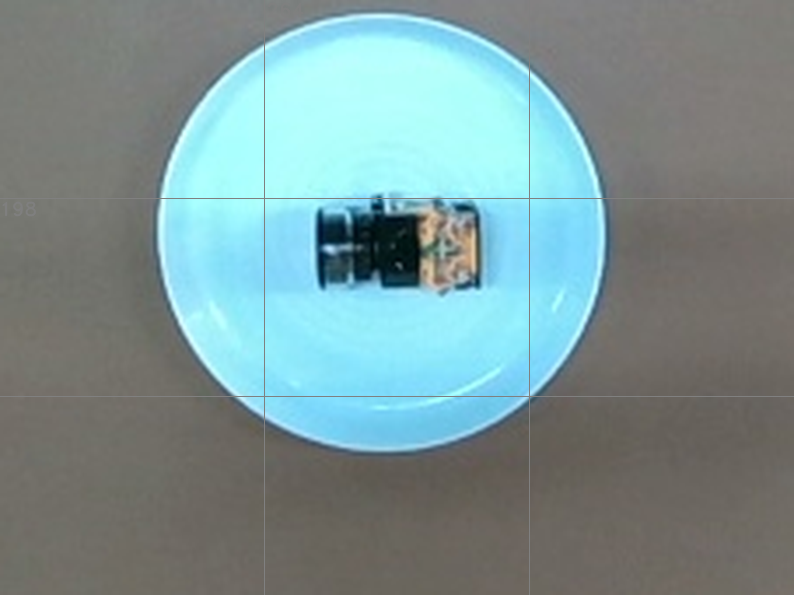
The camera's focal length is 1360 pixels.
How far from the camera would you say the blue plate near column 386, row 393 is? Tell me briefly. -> Roughly 595 millimetres.
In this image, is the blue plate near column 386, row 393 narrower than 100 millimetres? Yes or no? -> no
